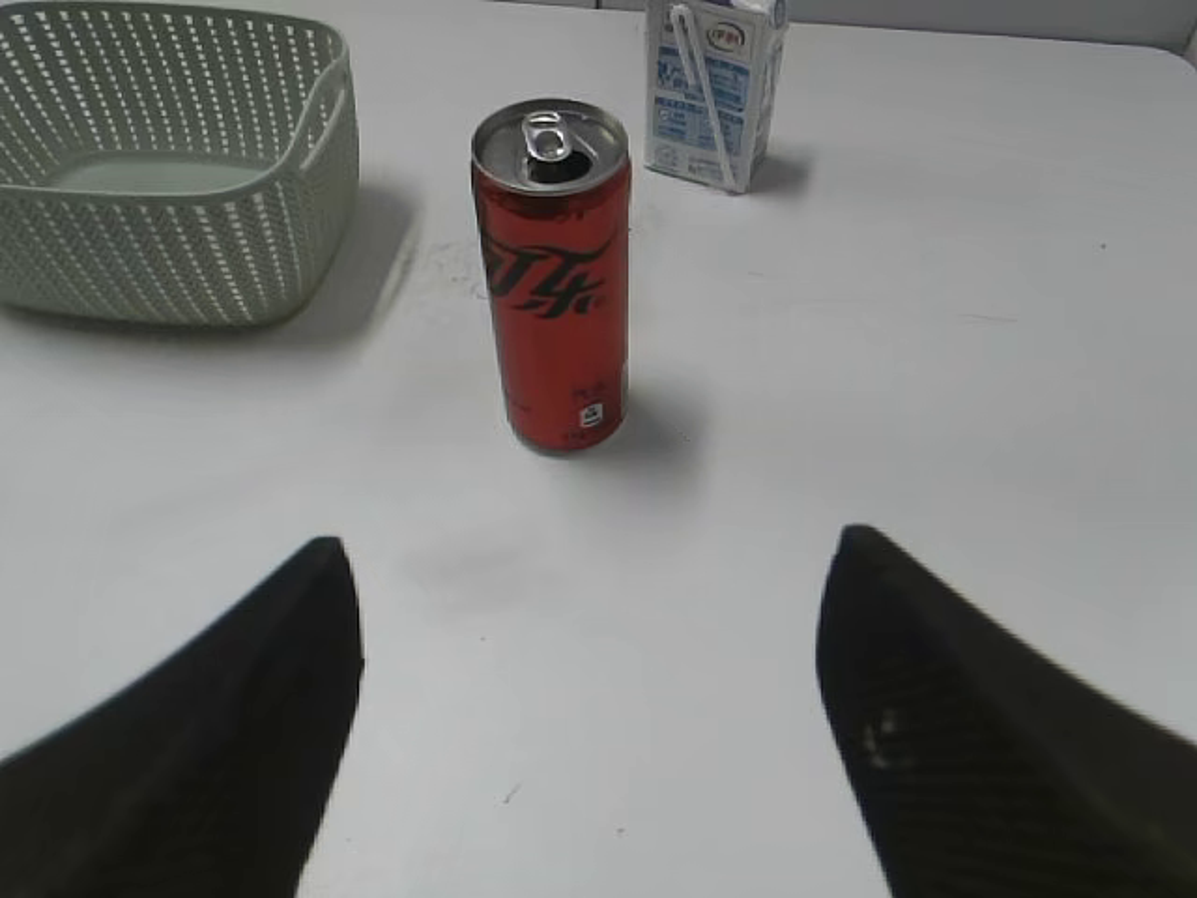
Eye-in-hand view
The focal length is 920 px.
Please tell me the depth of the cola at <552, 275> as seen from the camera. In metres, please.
0.342 metres
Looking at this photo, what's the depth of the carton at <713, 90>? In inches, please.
19.7 inches
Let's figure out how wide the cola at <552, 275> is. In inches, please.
2.2 inches
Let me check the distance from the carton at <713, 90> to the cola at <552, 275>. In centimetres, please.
21.5 centimetres
